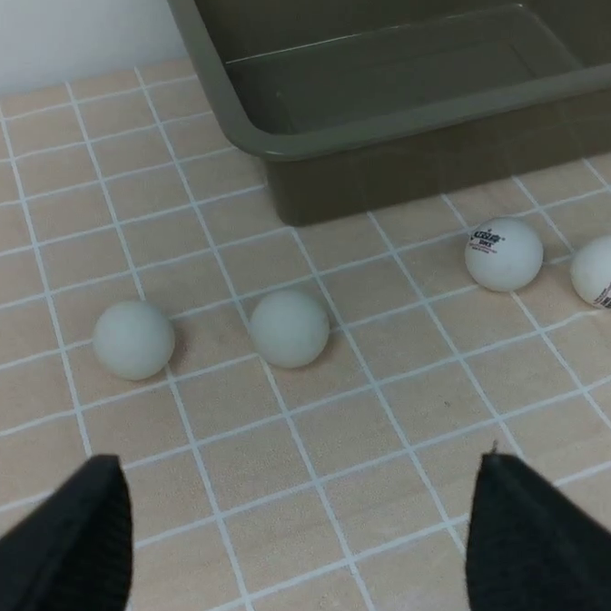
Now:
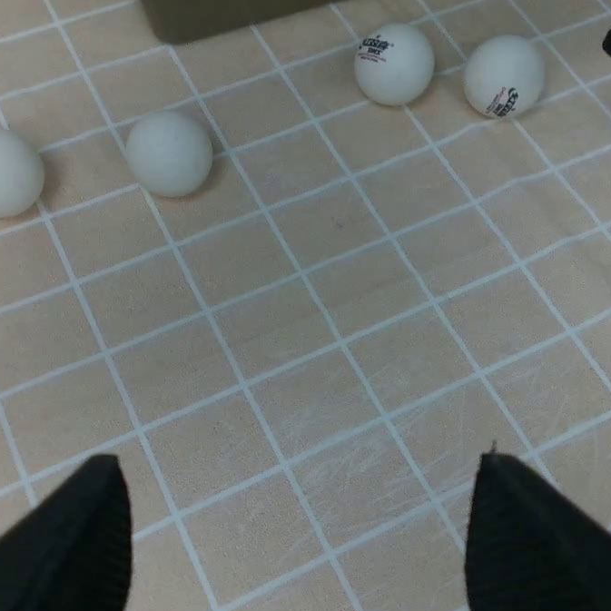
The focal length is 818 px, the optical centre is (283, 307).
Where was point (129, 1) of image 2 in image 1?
[259, 186]
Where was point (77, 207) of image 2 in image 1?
[200, 372]
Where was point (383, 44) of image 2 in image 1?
[494, 238]
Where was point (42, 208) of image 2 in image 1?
[169, 372]
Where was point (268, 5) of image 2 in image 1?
[385, 195]
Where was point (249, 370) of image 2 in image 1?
[355, 545]
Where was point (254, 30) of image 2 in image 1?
[370, 216]
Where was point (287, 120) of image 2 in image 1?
[398, 300]
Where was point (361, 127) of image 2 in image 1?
[470, 310]
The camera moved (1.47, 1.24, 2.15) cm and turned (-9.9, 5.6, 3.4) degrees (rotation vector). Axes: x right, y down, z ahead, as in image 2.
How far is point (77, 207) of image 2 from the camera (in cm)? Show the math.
Same point in image 1: (200, 372)
Lens distortion: small
With the camera's turn undone = (200, 372) rotated by (9.9, -5.6, -3.4) degrees = (118, 237)
Shift in x = 118 - 77 = 41 px
Pixels from centre = 118 - 283 = -165 px
Depth = (focal length × move right - pixels from centre × move ahead) / shift = (818 × 1.47 - (-165) × 2.15) / 41 = (1202.46 - (-354.75)) / 41 = 1557.21 / 41 = 38.0 cm
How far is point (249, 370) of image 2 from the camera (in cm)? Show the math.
Same point in image 1: (355, 545)
Lens distortion: small
With the camera's turn undone = (355, 545) rotated by (9.9, -5.6, -3.4) degrees = (283, 395)
Shift in x = 283 - 249 = 34 px
Pixels from centre = 283 - 283 = 0 px
Depth = (focal length × move right - pixels from centre × move ahead) / shift = (818 × 1.47 - 0 × 2.15) / 34 = (1202.46 - 0) / 34 = 1202.46 / 34 = 35.4 cm
